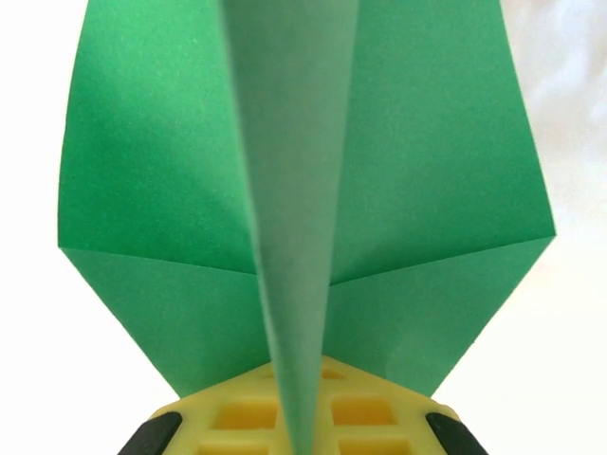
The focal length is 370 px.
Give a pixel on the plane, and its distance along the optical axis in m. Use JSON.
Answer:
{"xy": [427, 161], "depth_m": 0.086}

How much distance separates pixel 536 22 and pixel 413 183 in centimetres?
4.6

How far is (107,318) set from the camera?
11.5 centimetres

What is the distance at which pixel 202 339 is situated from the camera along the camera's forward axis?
8.5 centimetres

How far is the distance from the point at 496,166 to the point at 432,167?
0.054 ft

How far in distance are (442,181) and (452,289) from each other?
1.04 inches

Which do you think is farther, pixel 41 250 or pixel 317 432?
pixel 41 250

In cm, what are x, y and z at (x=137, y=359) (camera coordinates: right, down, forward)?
(-5.3, 4.1, 11.9)

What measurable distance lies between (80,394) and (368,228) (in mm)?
113

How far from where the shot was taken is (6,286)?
0.11 m

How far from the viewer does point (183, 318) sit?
8.4 centimetres

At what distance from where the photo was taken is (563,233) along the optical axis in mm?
99

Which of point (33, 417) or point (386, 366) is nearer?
point (386, 366)

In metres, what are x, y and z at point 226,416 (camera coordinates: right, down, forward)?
(-0.014, 0.034, 0.069)

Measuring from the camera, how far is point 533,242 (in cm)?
9.3

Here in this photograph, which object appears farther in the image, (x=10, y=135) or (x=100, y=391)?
(x=100, y=391)

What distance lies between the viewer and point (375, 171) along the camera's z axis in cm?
8.4

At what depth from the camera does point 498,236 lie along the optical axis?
91 mm
